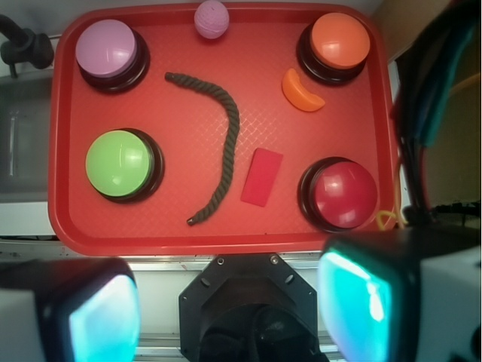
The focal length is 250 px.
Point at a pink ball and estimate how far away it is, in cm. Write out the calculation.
Pixel: (212, 18)
Edge pixels: (194, 19), (229, 19)
Size in pixels = 229 - 194 = 35 px
Actual size ≈ 4.0 cm
Distance = focal length × actual size / size in pixels = 250 × 4.0 / 35 = 28.6 cm
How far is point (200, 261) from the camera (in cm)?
27.8
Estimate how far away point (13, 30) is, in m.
0.26
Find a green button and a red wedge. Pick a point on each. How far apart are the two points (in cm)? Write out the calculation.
Green button: pixel (120, 164), depth ≈ 25.0 cm
Red wedge: pixel (261, 176), depth ≈ 27.4 cm
Gap across the image ≈ 14.7 cm
Depth gap = 27.4 - 25.0 = 2.4 cm
Total distance = √(gap across the image² + depth gap²) = √(14.7² + 2.4²) = 14.9 cm
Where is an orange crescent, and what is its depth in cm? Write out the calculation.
Pixel: (300, 93)
Edge pixels: (284, 77), (316, 111)
Size in pixels = √((316 - 284)² + (111 - 77)²) = 47 px
Actual size ≈ 5.5 cm
Distance = focal length × actual size / size in pixels = 250 × 5.5 / 47 = 29.3 cm
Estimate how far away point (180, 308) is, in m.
0.26
